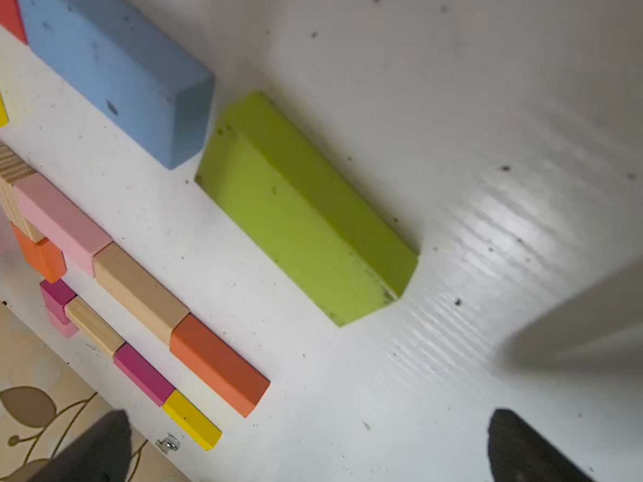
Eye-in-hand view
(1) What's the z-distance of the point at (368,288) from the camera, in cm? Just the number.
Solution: 9.4
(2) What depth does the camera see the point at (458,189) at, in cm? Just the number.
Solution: 8.2
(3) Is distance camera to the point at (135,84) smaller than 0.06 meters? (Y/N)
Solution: N.
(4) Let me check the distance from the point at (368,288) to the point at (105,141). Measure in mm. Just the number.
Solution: 122
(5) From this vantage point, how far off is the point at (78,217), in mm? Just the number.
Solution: 199
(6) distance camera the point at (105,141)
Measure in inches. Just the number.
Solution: 5.6
